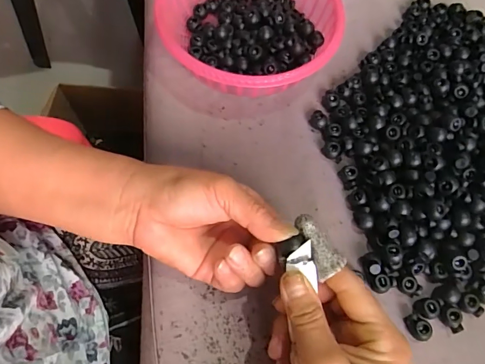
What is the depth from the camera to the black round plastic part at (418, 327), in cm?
29.8
